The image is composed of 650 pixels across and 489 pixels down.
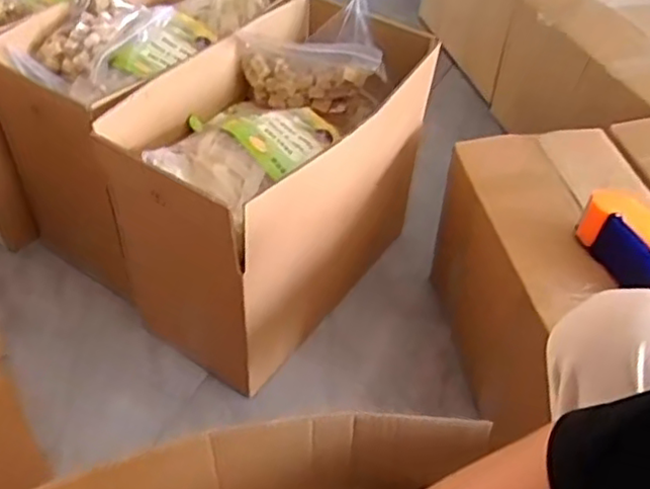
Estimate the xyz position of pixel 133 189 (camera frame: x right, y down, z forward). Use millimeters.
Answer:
(-208, -59, 727)

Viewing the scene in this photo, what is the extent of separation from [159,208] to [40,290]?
45.5cm

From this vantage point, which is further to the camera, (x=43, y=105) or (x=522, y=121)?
(x=522, y=121)

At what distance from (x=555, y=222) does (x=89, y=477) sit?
0.57 meters

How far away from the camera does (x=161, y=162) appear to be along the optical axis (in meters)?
0.70

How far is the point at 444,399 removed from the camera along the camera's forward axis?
3.251ft

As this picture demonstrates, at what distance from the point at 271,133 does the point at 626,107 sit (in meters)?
0.56

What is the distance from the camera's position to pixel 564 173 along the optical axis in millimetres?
850

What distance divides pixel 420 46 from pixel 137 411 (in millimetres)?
703

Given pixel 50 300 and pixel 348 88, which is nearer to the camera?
pixel 348 88

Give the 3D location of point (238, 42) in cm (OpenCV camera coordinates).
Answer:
(-11.4, -26.3, 87.9)

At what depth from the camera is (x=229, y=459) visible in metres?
0.52

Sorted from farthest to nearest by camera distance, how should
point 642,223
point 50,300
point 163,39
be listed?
point 50,300, point 163,39, point 642,223

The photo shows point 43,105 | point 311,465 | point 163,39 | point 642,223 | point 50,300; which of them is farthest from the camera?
point 50,300

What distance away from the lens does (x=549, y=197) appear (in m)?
0.82

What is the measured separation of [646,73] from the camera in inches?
41.10

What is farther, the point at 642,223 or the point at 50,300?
the point at 50,300

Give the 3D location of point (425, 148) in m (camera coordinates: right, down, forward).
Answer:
(0.181, -0.175, 1.244)

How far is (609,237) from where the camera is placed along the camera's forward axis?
72.9 centimetres

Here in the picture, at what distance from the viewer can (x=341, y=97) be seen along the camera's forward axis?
2.941 ft

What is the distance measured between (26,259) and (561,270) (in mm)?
814

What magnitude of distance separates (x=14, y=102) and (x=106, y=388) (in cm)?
46.6

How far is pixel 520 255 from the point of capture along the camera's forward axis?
2.440ft
